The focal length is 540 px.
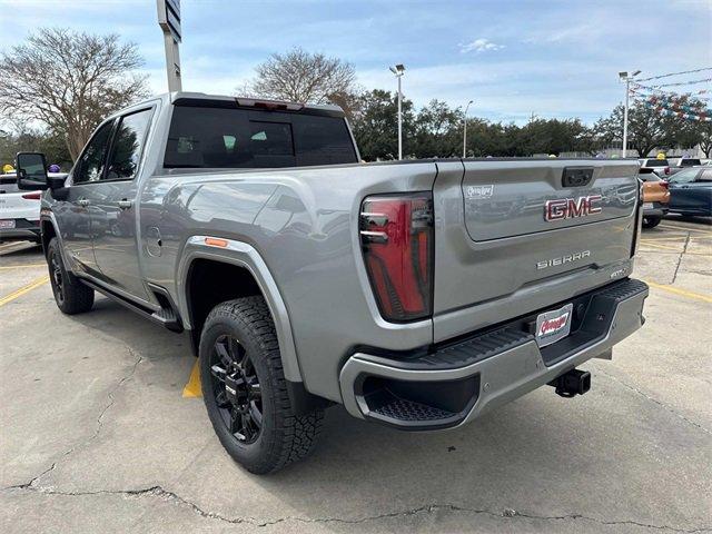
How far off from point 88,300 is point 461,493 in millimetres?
4671

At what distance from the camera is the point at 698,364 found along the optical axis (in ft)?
13.6

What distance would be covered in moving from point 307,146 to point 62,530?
301cm

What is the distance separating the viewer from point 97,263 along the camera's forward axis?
174 inches

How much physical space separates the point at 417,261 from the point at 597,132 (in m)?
69.7

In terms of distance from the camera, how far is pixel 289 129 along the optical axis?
418 cm

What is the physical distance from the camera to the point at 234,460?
283 centimetres

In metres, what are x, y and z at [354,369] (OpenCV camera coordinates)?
(-0.01, 0.39, 2.05)

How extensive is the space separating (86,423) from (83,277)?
6.72ft

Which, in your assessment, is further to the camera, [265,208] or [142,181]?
[142,181]

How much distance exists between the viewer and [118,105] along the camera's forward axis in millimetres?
33844

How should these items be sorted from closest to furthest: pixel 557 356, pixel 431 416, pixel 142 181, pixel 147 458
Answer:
pixel 431 416
pixel 557 356
pixel 147 458
pixel 142 181

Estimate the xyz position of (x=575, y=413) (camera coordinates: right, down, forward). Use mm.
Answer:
(1370, 912, 3395)

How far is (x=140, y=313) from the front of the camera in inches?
153

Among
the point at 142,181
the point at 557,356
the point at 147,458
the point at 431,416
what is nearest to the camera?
the point at 431,416

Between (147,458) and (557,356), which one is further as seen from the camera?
(147,458)

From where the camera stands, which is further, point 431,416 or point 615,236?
point 615,236

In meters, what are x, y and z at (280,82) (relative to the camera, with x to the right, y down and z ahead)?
(-5.47, -13.42, 39.69)

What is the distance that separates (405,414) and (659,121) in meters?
65.5

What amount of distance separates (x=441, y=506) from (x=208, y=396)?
135 centimetres

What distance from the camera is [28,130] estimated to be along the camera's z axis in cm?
3653

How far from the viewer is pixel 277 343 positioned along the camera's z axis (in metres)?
2.46

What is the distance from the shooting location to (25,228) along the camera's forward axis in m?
9.83
